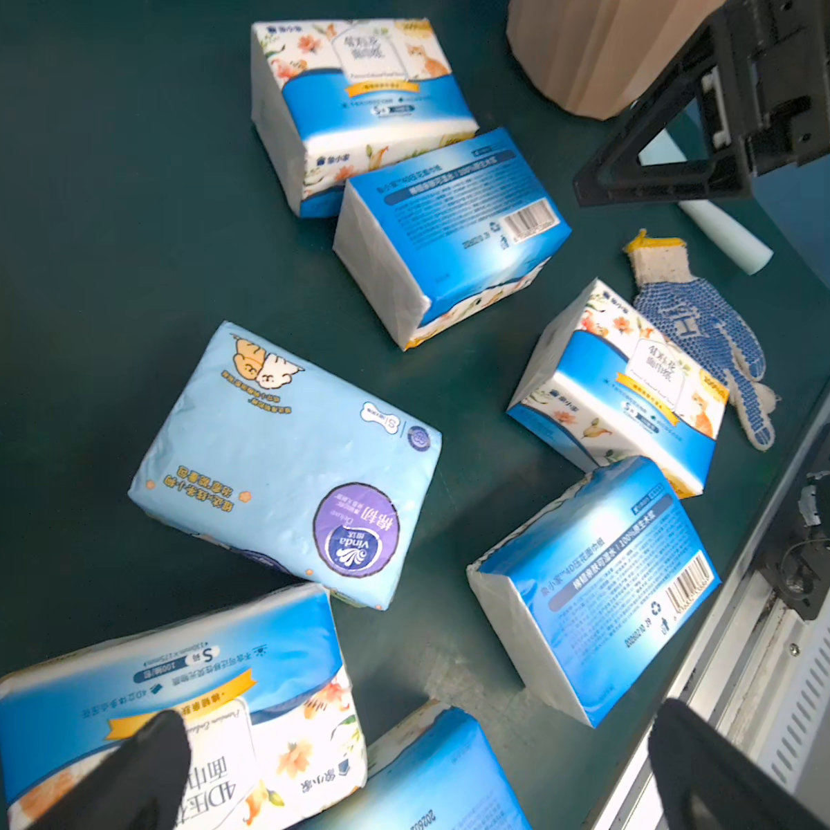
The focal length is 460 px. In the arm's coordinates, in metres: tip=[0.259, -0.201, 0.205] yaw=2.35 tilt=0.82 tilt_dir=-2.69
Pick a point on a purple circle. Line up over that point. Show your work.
Purple circle: at (358, 529)
Going straight down, the gripper lands at: (328, 641)
Gap right in the image ≈ 0.014 m
Gap up in the image ≈ 0.048 m
Image right, in the arm's axes = (cos(yaw), sin(yaw)) = (cos(2.35), sin(2.35)) = (-0.703, 0.711)
Image up, in the arm's axes = (-sin(yaw), cos(yaw)) = (-0.711, -0.703)
Move = gap right × image right + gap up × image up = 0.014 × (-0.703, 0.711) + 0.048 × (-0.711, -0.703) = (-0.044, -0.024) m
Goal = tip + move = (0.259, -0.201) + (-0.044, -0.024) = (0.215, -0.225) m
Length of the move = √((-0.044)² + (-0.024)²) = 0.050 m
Lined up before the move (within 0.02 m)? 0.050 ≥ 0.02, so no
